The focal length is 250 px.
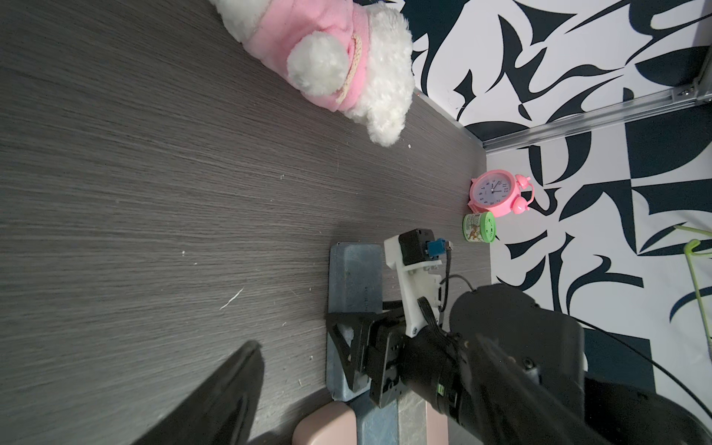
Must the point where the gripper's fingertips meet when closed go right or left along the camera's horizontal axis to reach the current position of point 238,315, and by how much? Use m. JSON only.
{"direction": "left", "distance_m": 0.116}

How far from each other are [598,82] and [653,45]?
3.70 inches

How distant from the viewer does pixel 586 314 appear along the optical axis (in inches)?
23.83

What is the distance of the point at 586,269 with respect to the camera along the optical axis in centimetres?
61.5

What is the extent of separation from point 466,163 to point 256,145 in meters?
0.542

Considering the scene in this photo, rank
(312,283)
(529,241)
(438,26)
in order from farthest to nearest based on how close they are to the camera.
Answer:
1. (529,241)
2. (438,26)
3. (312,283)

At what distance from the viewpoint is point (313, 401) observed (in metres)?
0.282

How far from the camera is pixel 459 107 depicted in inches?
24.19

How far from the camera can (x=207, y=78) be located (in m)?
0.230

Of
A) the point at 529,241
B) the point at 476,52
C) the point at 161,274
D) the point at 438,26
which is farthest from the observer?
the point at 529,241

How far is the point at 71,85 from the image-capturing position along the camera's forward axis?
0.169m

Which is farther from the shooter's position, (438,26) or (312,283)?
(438,26)

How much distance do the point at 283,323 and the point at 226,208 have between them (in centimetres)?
12.5

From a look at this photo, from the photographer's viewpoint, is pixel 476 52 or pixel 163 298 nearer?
pixel 163 298

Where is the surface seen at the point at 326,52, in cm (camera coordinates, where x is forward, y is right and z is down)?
(19.2, -2.7, -11.7)

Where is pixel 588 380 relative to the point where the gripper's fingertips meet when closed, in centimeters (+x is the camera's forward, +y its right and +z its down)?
(7.1, 15.1, 5.4)

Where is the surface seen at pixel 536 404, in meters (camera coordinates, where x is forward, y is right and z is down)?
(0.063, 0.044, 0.045)

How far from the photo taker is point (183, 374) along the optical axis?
7.89 inches

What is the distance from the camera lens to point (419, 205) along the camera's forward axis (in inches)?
18.56

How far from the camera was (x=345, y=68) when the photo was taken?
0.678 ft

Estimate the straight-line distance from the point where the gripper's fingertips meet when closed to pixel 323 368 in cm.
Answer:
23.6

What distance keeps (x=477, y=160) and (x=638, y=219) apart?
0.366 m

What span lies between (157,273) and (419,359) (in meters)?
0.221

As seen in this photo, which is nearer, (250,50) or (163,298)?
(163,298)

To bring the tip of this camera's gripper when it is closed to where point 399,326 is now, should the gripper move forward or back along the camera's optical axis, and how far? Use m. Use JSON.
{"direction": "forward", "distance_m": 0.133}

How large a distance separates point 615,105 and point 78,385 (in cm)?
97.0

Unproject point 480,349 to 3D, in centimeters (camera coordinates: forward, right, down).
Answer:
(8.8, 4.2, 4.5)
